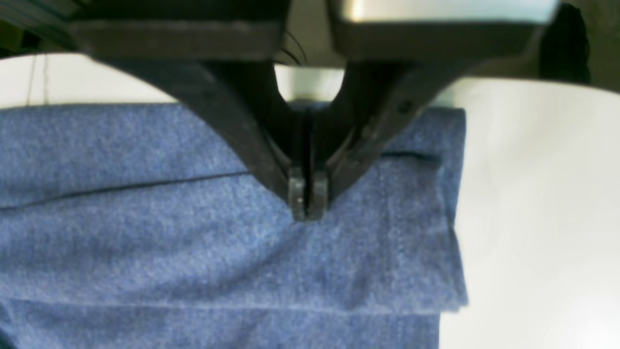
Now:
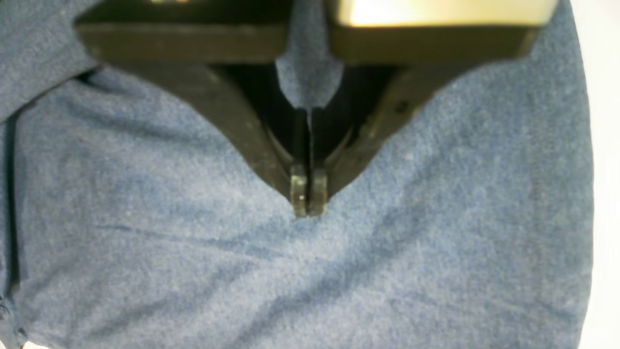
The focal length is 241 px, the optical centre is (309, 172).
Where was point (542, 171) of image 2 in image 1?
out of view
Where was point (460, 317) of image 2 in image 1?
out of view
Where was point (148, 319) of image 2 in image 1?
out of view
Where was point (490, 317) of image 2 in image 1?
out of view
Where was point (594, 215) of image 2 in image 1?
out of view
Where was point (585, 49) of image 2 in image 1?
out of view
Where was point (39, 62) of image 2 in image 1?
out of view
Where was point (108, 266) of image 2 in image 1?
out of view
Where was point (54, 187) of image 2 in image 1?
out of view
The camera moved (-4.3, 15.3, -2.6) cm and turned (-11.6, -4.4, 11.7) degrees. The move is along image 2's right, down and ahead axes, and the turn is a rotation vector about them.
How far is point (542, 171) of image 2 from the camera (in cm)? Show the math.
Match in image 1: out of view, so can't triangulate
Depth: about 13.5 cm
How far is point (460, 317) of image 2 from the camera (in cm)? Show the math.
Match in image 1: out of view, so can't triangulate
Depth: about 14.9 cm
